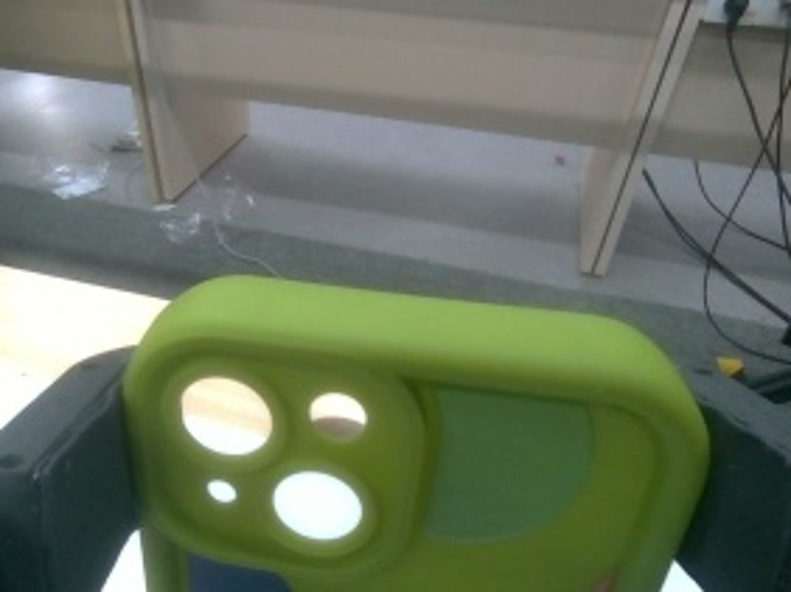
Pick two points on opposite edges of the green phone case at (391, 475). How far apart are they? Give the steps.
Physical size ≈ 7.6 cm
Opposite edges: (136, 475), (702, 475)
Apparent size = 702 − 136 = 566 px
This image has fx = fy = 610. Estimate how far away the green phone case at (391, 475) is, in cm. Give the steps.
Depth = focal length × physical size ÷ apparent size = 610 × 7.6 ÷ 566 = 8.2 cm
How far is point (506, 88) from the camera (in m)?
1.348
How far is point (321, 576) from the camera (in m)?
0.087
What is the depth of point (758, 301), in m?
1.430
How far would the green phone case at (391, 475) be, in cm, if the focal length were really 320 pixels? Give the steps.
Depth = focal length × physical size ÷ apparent size = 320 × 7.6 ÷ 566 = 4.3 cm
